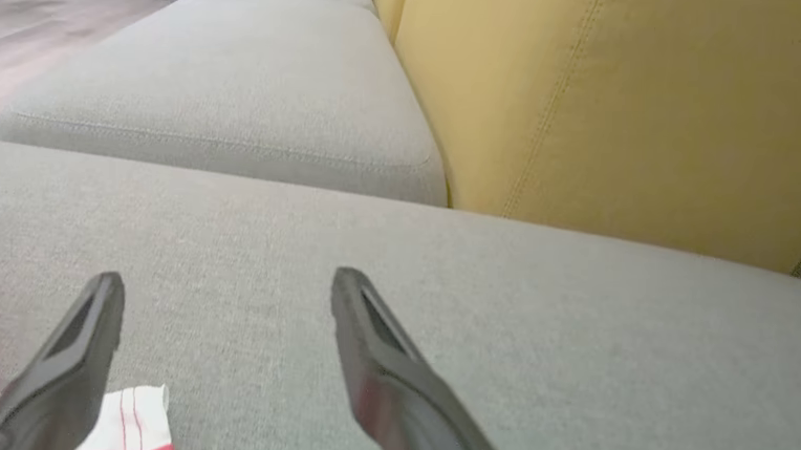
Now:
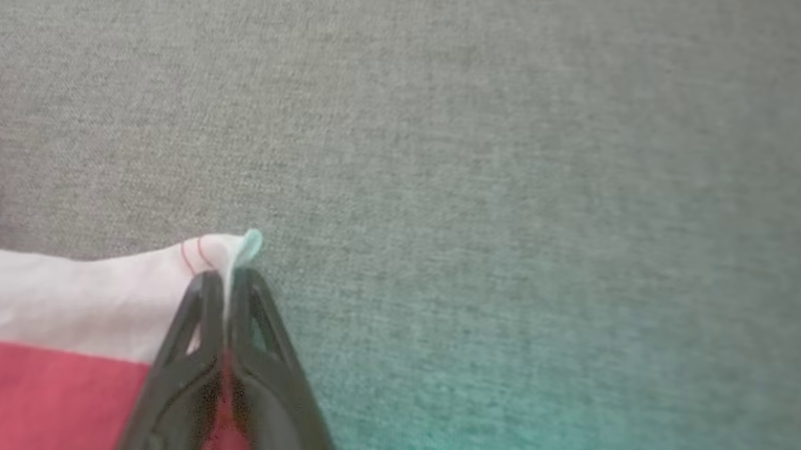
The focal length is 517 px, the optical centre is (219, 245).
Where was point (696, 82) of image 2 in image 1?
hidden
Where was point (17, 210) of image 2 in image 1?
[2, 370]
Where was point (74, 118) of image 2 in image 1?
[44, 319]
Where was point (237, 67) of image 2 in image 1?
[144, 301]
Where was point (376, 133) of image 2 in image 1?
[213, 347]
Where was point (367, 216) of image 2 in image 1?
[200, 390]
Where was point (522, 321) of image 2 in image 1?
[267, 447]
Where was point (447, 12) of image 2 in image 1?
[264, 284]
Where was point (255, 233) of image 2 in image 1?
[139, 393]
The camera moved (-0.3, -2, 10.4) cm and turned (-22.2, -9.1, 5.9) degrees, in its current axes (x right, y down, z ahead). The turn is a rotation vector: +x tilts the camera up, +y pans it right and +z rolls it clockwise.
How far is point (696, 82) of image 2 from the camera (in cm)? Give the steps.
In image 1: hidden, so can't triangulate
Depth by eye ≈ 12.3 cm
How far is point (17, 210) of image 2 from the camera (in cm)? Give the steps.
In image 1: (2, 370)
Lens distortion: small
With the camera's turn undone = (2, 370) rotated by (22.2, 9.1, -5.9) degrees = (100, 182)
Parallax in x = 100 - 17 = 83 px
Pixels from centre = 100 - 219 = -119 px
Depth = (focal length × move right - pixels from centre × move ahead) / parallax = (517 × (-0.3) - (-119) × 10.4) / 83 = (-155.1 - (-1237.6)) / 83 = 1082.5 / 83 = 13.0 cm
